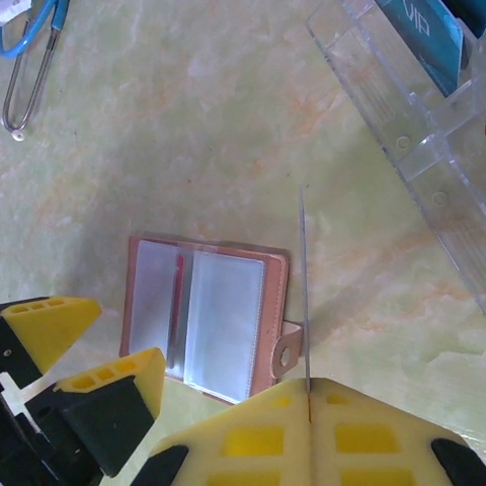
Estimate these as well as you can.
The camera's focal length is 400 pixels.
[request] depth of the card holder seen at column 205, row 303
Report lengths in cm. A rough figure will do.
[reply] approximately 28 cm
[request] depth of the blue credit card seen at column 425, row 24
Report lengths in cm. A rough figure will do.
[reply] approximately 15 cm
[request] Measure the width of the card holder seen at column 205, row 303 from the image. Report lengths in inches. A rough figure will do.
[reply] approximately 4 in
